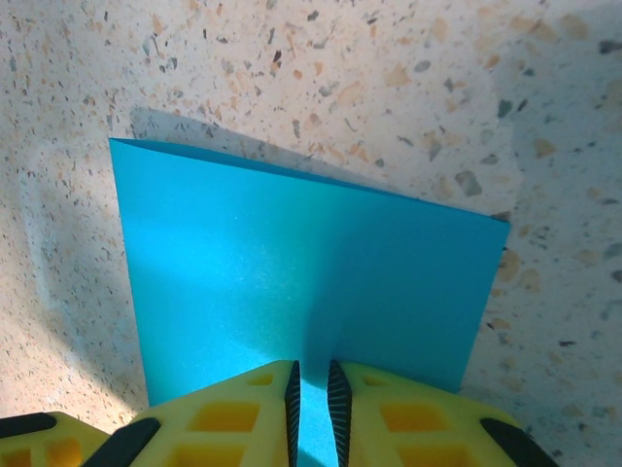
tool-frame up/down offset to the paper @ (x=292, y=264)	2.9 centimetres up
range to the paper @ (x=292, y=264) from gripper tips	3.0 centimetres
